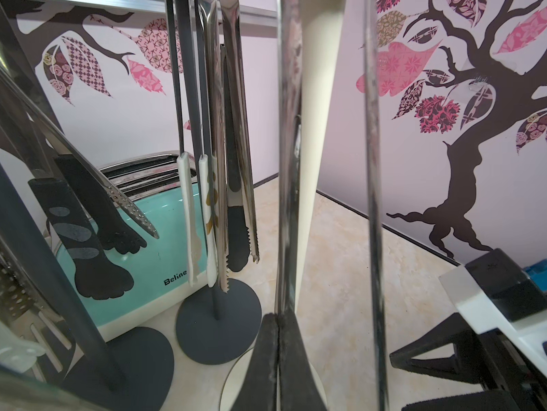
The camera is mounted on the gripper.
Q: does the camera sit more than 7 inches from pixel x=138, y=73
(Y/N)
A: Y
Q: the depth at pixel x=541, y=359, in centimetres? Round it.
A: 15 centimetres
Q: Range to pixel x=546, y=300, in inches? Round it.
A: 6 inches
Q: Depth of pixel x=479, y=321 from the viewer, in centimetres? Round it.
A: 16 centimetres
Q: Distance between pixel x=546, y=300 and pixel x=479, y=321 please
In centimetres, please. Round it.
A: 4 centimetres
